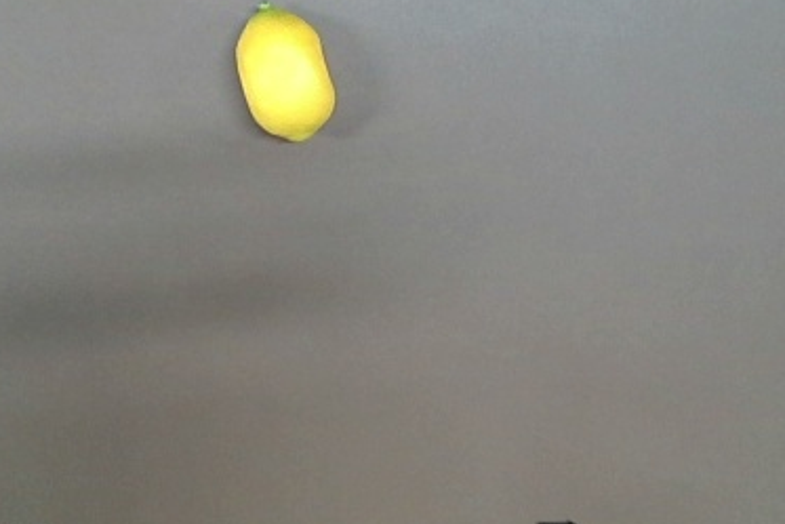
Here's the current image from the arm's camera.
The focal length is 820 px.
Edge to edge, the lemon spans 2in.
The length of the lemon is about 4in.
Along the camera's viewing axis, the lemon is 20in out.
